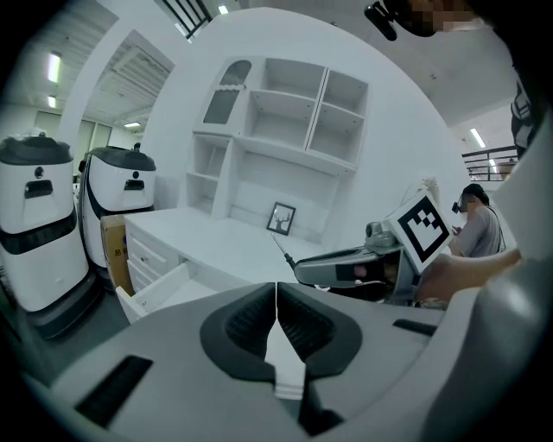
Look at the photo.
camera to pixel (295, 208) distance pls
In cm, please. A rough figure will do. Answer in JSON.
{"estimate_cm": 94}
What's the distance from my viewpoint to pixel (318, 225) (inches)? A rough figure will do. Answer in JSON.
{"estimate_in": 37}
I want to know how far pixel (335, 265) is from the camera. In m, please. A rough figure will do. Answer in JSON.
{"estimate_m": 0.13}
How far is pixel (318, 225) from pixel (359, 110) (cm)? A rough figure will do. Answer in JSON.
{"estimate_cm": 89}
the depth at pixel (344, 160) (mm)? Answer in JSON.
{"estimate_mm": 817}
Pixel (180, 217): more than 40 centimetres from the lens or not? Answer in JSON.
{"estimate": true}
